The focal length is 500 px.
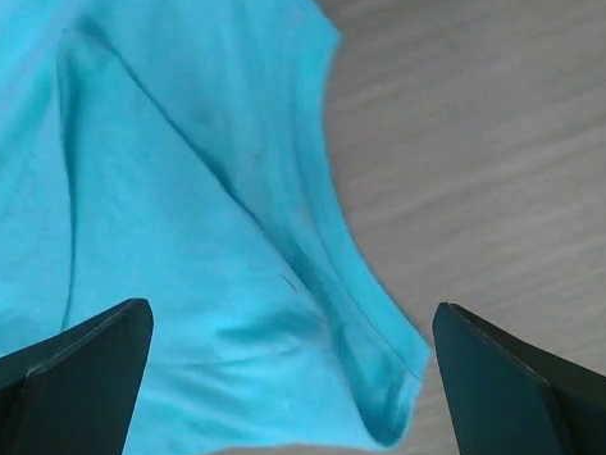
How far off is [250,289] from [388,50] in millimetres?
128

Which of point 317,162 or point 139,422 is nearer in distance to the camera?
point 317,162

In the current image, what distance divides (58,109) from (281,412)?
186mm

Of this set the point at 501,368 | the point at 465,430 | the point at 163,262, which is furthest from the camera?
the point at 163,262

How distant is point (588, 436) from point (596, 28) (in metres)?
0.208

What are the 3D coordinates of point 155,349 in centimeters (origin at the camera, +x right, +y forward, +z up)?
(-7.7, 25.7, -6.3)

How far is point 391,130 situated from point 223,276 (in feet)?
0.348

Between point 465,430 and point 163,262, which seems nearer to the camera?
point 465,430

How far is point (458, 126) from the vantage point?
0.756 feet

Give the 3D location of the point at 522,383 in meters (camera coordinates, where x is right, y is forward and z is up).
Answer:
(0.040, 0.091, -0.029)

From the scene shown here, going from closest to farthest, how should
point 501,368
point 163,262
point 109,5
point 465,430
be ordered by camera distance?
1. point 501,368
2. point 465,430
3. point 109,5
4. point 163,262

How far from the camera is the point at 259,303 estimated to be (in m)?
0.249

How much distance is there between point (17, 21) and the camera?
0.224 metres

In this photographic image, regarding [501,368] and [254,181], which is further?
[254,181]

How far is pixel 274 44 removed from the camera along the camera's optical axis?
0.733 feet

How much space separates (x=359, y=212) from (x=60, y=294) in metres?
0.156

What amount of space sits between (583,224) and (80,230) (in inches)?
9.56

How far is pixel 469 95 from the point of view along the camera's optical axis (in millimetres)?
228

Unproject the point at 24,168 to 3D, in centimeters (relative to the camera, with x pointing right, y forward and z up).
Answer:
(-13.3, 23.8, 2.8)

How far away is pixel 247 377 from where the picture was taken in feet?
0.848

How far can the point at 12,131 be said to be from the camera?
23.4 cm

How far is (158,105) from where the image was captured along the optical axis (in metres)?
0.231

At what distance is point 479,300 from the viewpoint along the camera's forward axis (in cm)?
24.8
